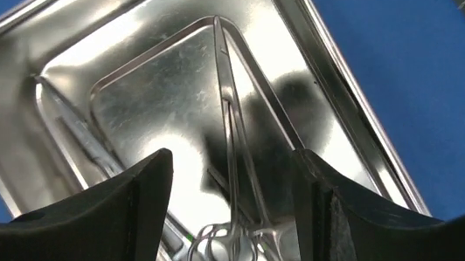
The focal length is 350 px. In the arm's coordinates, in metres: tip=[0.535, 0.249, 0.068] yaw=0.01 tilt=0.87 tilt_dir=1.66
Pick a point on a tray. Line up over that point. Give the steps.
Tray: at (120, 36)
Where the gripper would land: (239, 146)
Error right in the image ≈ -0.064 m
Error up in the image ≈ 0.060 m
Image right, in the arm's axes = (cos(yaw), sin(yaw)) = (cos(0.01), sin(0.01)) = (1.000, 0.010)
Image up, in the arm's axes = (-sin(yaw), cos(yaw)) = (-0.010, 1.000)
Move = error right · image right + error up · image up = -0.064 · (1.000, 0.010) + 0.060 · (-0.010, 1.000) = (-0.065, 0.059) m
New position = tip + move = (0.535, 0.249) + (-0.065, 0.059) = (0.470, 0.308) m
Distance to move = √((-0.065)² + 0.059²) = 0.088 m
Lined up before the move (within 0.02 m)? 0.088 ≥ 0.02, so no
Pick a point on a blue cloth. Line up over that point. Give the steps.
Blue cloth: at (454, 116)
Where the gripper would land: (239, 146)
Error right in the image ≈ 0.110 m
Error up in the image ≈ 0.016 m
Image right, in the arm's axes = (cos(yaw), sin(yaw)) = (cos(0.01), sin(0.01)) = (1.000, 0.010)
Image up, in the arm's axes = (-sin(yaw), cos(yaw)) = (-0.010, 1.000)
Move = error right · image right + error up · image up = 0.110 · (1.000, 0.010) + 0.016 · (-0.010, 1.000) = (0.110, 0.017) m
New position = tip + move = (0.535, 0.249) + (0.110, 0.017) = (0.645, 0.266) m
Distance to move = √(0.110² + 0.017²) = 0.111 m
Lined up before the move (within 0.02 m)? 0.111 ≥ 0.02, so no
